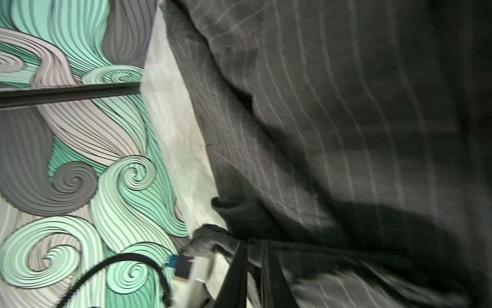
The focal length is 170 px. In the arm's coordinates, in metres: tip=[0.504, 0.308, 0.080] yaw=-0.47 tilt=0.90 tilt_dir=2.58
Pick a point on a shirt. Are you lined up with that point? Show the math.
Shirt: pixel (346, 119)
Where the gripper would land, going straight down: (296, 215)
Offset right in the picture ≈ 0.017 m
Offset up in the picture ≈ 0.064 m
Picture right, in the arm's axes = (cos(yaw), sin(yaw)) = (cos(-0.47), sin(-0.47)) = (0.892, -0.453)
Picture up, in the arm's axes = (-sin(yaw), cos(yaw)) = (0.453, 0.892)
Move = offset right * picture right + offset up * picture up = 0.017 * (0.892, -0.453) + 0.064 * (0.453, 0.892) = (0.044, 0.049) m
Target = tip + move = (0.504, 0.308) + (0.044, 0.049) = (0.548, 0.357) m
Length of the move = sqrt(0.044^2 + 0.049^2) = 0.066 m
Lined up (within 0.02 m)? 0.066 >= 0.02, so no
